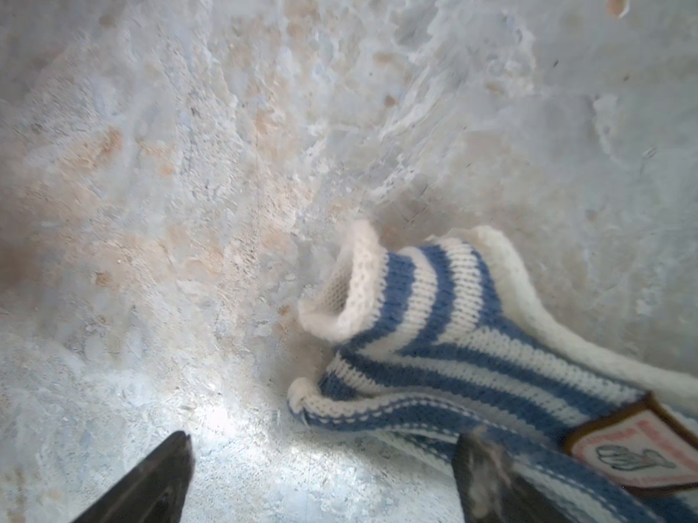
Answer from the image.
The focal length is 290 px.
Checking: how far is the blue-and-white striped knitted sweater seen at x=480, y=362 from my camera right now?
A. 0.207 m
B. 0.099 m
B.
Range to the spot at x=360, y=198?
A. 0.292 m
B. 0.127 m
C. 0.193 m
B.
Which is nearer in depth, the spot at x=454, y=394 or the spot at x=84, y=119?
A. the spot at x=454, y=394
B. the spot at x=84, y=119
A.
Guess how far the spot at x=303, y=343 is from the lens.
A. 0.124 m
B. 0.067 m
A.
